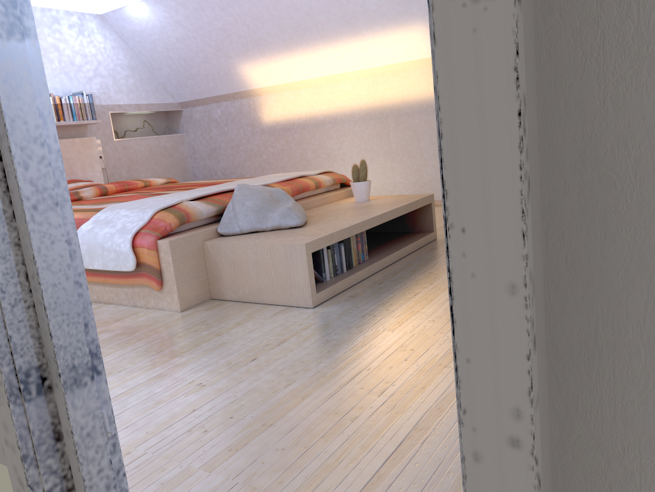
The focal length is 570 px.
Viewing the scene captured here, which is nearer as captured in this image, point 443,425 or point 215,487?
point 215,487

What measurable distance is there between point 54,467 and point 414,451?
0.80 m

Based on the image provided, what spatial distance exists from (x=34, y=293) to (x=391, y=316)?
60.5 inches

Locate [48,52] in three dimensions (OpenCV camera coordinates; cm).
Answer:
(-262, -182, 534)

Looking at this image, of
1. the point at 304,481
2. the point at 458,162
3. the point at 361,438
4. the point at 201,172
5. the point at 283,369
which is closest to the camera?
the point at 458,162

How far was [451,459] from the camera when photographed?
133cm

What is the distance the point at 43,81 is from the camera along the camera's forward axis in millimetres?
1085

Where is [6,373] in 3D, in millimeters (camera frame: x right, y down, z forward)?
(-599, 238, 1060)

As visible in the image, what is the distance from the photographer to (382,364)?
6.25 feet

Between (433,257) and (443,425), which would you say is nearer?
(443,425)

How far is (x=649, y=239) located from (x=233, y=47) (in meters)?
5.50

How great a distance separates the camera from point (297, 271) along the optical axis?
102 inches

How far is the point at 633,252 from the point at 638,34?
216 mm

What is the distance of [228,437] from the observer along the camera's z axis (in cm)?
154

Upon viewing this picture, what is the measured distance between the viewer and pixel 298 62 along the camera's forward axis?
547cm

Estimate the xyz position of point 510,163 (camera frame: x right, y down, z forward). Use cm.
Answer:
(15, -7, 47)

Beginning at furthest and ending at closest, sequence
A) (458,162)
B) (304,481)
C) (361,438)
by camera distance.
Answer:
(361,438)
(304,481)
(458,162)

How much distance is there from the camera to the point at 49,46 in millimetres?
5342

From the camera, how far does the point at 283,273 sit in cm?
264

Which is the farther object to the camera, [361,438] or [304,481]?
[361,438]

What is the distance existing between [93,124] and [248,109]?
5.22 ft

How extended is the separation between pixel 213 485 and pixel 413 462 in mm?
472

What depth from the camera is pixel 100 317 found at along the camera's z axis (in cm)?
285
